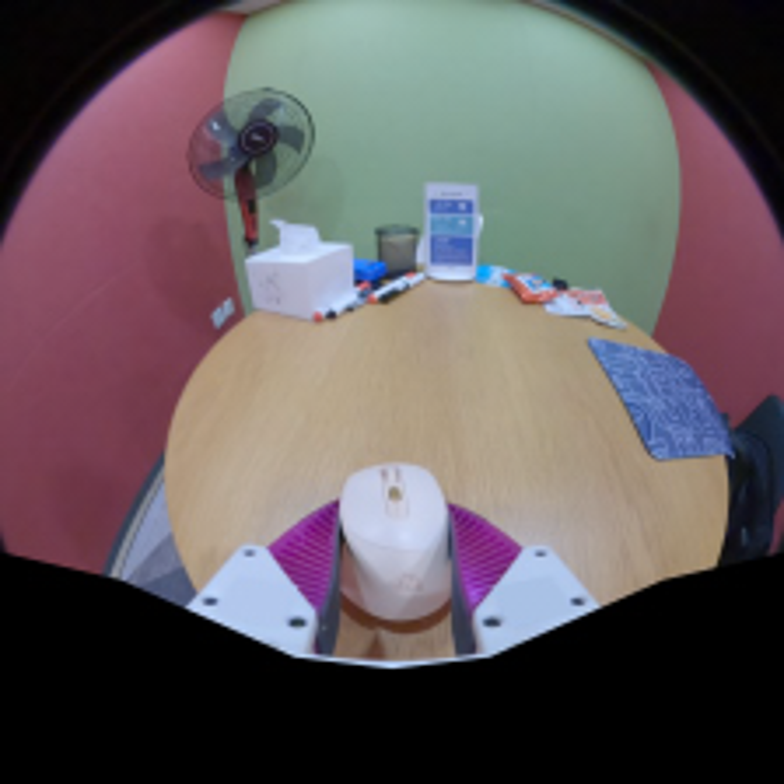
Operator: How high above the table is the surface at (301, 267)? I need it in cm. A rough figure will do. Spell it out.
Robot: Eight centimetres.
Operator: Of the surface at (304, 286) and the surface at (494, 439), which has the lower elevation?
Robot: The surface at (494, 439).
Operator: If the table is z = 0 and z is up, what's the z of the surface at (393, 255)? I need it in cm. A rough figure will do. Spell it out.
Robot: Five centimetres.
